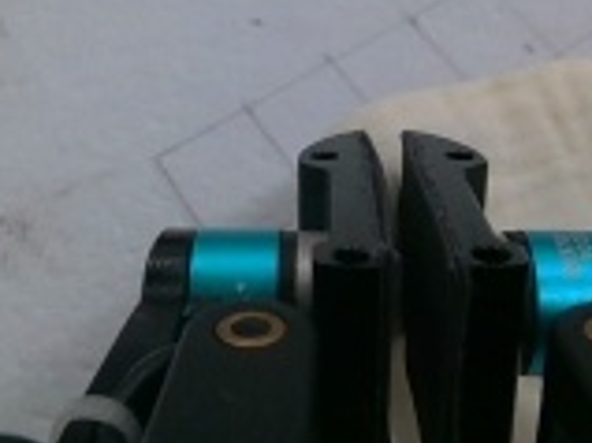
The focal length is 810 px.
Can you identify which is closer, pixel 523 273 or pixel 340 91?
pixel 523 273

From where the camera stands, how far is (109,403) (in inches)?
2.77

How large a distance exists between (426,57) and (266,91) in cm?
3.3

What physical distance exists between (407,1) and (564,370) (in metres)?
0.11

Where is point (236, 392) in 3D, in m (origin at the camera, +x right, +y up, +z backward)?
(-0.005, -0.013, -0.064)

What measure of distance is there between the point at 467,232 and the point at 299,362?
26 mm

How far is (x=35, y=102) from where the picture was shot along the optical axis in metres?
0.15

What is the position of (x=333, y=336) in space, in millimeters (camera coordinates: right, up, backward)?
(4, -11, -81)

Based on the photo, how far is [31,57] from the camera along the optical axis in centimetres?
15.6

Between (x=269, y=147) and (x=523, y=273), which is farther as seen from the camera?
(x=269, y=147)

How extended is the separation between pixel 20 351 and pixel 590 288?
9.0 cm

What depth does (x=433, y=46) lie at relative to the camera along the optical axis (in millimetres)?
160

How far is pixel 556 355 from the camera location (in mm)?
71

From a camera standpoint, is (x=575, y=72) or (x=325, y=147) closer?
(x=325, y=147)

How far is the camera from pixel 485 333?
0.262 feet

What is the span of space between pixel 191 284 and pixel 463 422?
0.03m

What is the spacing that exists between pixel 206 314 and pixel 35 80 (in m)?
0.10

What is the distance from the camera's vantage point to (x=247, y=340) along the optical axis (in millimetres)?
71

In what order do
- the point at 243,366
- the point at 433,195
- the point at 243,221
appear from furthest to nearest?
1. the point at 243,221
2. the point at 433,195
3. the point at 243,366

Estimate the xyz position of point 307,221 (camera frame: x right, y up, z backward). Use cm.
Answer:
(0.2, 0.0, -10.7)

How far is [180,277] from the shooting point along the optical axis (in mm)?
86

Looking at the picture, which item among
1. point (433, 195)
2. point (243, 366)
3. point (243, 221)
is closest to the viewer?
point (243, 366)

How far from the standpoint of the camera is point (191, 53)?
15.7 cm
